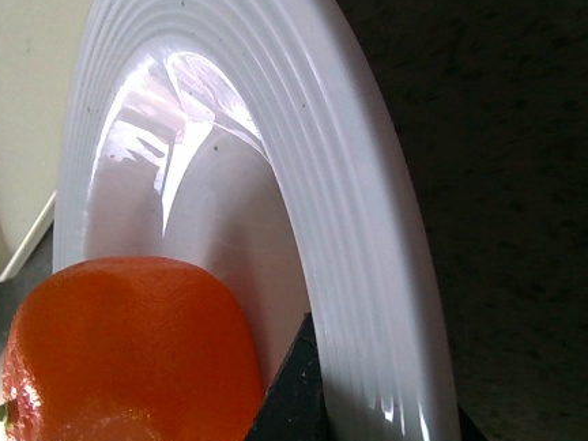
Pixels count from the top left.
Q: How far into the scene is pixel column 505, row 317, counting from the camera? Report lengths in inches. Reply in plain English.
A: In this image, the depth of pixel column 505, row 317 is roughly 4.4 inches.
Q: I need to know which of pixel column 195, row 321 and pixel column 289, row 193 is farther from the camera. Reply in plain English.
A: Out of pixel column 195, row 321 and pixel column 289, row 193, the one further from the camera is pixel column 195, row 321.
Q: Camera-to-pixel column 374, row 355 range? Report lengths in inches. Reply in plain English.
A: Pixel column 374, row 355 lies at roughly 2.5 inches from the camera.
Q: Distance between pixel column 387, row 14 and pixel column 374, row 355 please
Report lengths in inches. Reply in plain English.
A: A string stretched from pixel column 387, row 14 to pixel column 374, row 355 would measure 3.5 inches.
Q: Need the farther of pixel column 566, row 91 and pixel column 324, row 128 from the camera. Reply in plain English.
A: Ranking pixel column 566, row 91 and pixel column 324, row 128 by depth, the farther comes out as pixel column 566, row 91.
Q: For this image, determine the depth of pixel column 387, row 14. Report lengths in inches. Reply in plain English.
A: Relative to the camera, pixel column 387, row 14 sits at a depth of 4.9 inches.
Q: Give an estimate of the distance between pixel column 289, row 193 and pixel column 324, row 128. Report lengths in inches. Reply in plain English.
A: Going straight from pixel column 289, row 193 to pixel column 324, row 128 covers 0.6 inches.
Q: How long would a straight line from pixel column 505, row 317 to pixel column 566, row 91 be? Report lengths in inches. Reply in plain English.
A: The distance from pixel column 505, row 317 to pixel column 566, row 91 is 1.8 inches.
